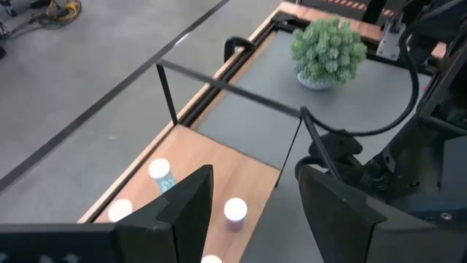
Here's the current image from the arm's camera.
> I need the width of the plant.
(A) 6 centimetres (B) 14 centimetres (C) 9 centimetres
(B)
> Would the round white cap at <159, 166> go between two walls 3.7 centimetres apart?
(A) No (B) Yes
(B)
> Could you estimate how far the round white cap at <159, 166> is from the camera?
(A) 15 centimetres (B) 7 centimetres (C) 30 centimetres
(C)
